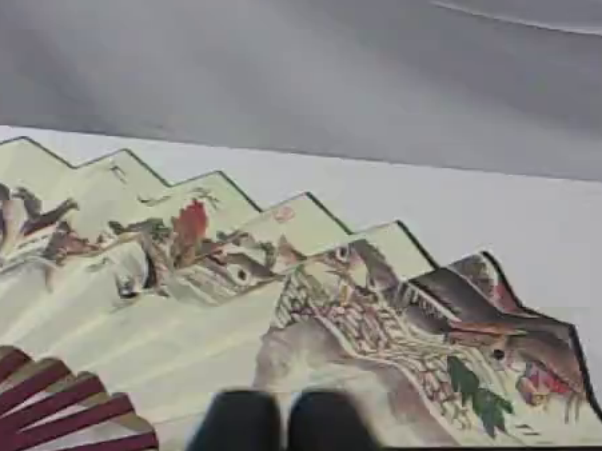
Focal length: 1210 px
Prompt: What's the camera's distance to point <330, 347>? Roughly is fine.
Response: About 0.5 m from the camera.

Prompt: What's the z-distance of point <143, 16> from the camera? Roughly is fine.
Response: That's 1.5 m.

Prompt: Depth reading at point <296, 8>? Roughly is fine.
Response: Roughly 1.5 m from the viewpoint.

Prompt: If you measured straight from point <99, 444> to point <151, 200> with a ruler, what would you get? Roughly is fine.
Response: About 0.2 m.

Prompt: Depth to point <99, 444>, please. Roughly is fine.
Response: Maybe 0.4 m.

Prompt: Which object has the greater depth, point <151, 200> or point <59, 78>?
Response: It would be point <59, 78>.

